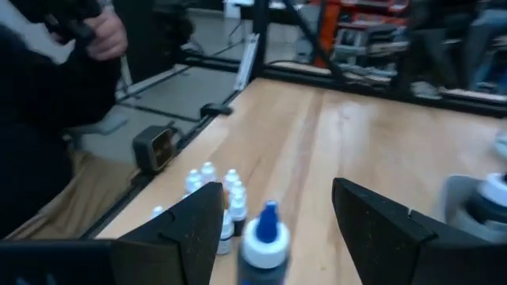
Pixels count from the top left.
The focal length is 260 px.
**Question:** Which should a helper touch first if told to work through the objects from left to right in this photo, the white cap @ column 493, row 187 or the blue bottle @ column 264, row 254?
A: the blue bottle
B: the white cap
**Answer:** A

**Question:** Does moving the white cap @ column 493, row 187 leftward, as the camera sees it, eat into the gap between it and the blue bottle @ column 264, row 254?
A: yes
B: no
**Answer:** A

